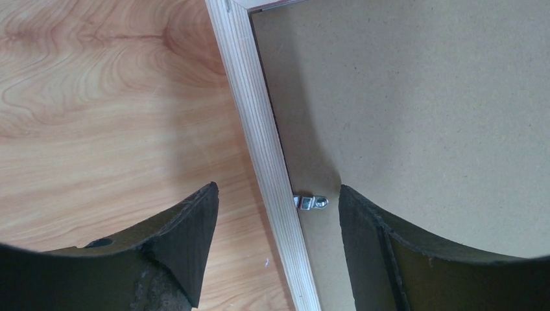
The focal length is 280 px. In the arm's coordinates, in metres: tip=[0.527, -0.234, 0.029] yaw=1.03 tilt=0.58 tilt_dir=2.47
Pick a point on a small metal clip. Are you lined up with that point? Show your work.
Small metal clip: at (306, 203)
Spot straight below the gripper: (277, 191)
Offset right in the picture ≈ 0.016 m
Offset up in the picture ≈ -0.010 m
Picture right, in the arm's axes = (cos(yaw), sin(yaw)) = (cos(1.03), sin(1.03)) = (0.515, 0.857)
Picture up, in the arm's axes = (-sin(yaw), cos(yaw)) = (-0.857, 0.515)
Move = offset right × picture right + offset up × picture up = 0.016 × (0.515, 0.857) + (-0.010) × (-0.857, 0.515) = (0.017, 0.009) m
Goal = tip + move = (0.527, -0.234) + (0.017, 0.009) = (0.544, -0.225) m
Distance to move = √(0.017² + 0.009²) = 0.019 m
Lined up (within 0.02 m)? 0.019 < 0.02, so yes
